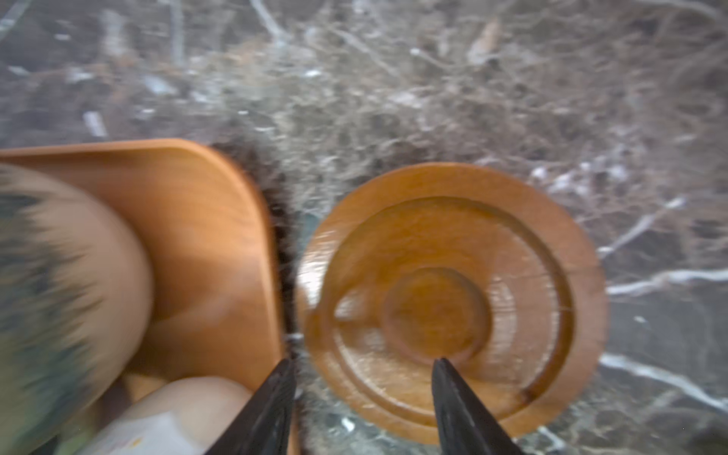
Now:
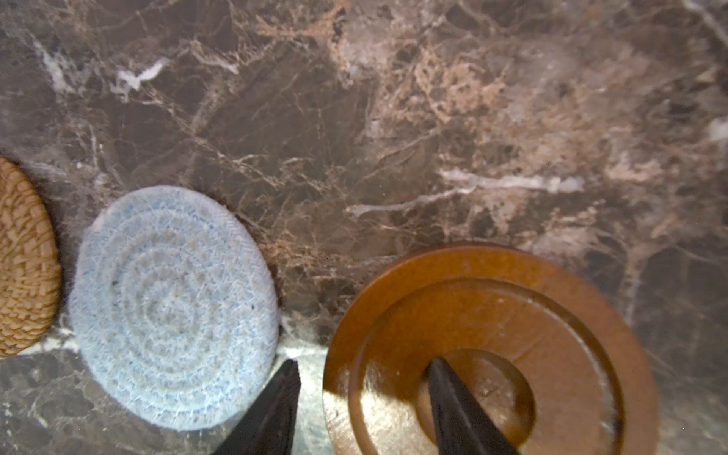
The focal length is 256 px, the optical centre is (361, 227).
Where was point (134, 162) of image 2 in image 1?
out of view
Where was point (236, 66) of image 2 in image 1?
out of view
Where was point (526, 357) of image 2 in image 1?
moved
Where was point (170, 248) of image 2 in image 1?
out of view
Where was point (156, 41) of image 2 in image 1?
out of view
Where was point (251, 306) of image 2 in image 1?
out of view
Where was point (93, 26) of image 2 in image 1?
out of view
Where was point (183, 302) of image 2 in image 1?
out of view
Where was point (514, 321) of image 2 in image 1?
moved
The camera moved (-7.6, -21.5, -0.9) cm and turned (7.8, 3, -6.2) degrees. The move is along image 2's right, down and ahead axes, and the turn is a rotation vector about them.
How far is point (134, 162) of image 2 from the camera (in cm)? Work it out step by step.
Match in image 1: out of view, so can't triangulate
Depth ≈ 11.8 cm
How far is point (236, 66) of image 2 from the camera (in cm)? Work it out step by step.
Match in image 1: out of view, so can't triangulate
Depth ≈ 10.5 cm
